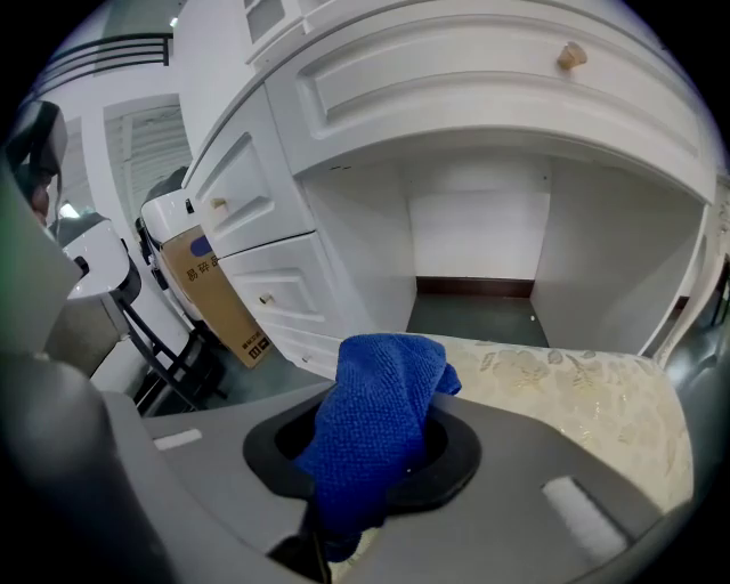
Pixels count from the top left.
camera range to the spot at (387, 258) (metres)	0.48
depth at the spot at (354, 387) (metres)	0.08
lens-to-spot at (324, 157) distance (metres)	0.16
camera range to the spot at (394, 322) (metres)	0.58
